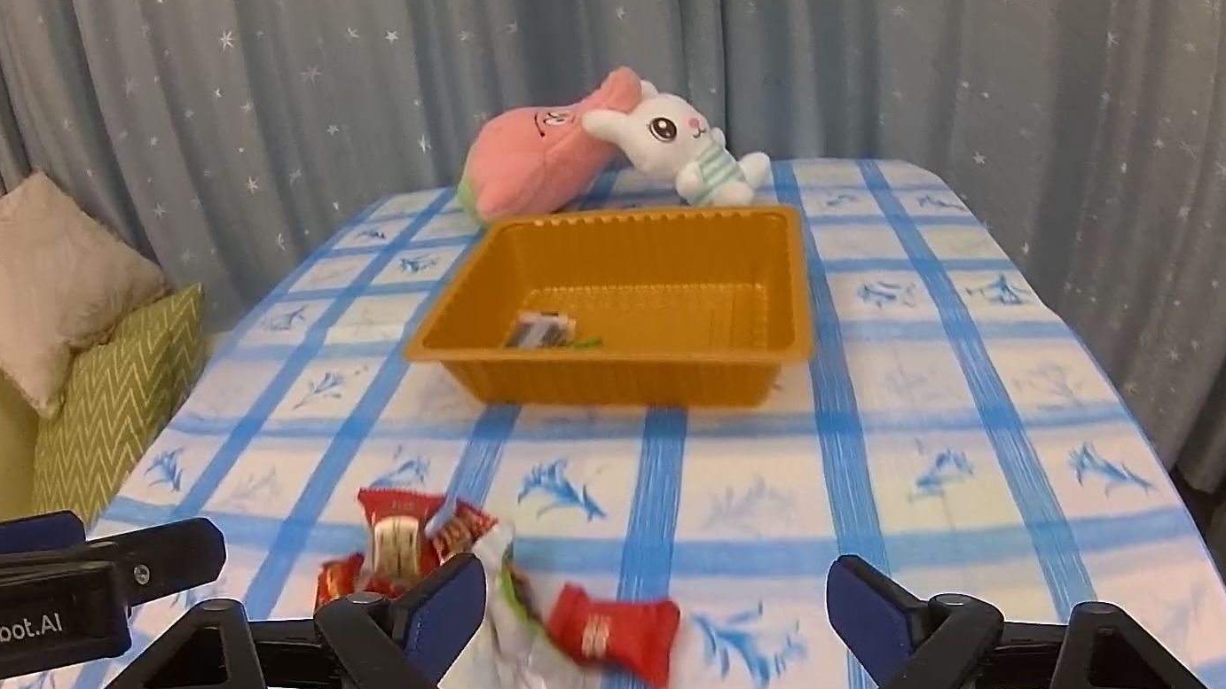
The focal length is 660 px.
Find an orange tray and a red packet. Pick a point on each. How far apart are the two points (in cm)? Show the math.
Orange tray: pixel (695, 302), depth ≈ 55.2 cm
Red packet: pixel (631, 635), depth ≈ 29.2 cm
Gap in the image plane ≈ 19.6 cm
Depth gap = 55.2 - 29.2 = 26.0 cm
Distance = sqrt(gap in the image plane^2 + depth gap^2) = sqrt(19.6^2 + 26.0^2) = 32.6 cm
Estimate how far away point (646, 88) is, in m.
0.67
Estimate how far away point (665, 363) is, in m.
0.40
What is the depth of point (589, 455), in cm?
42.4
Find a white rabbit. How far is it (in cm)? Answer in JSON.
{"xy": [665, 138], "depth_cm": 62.2}
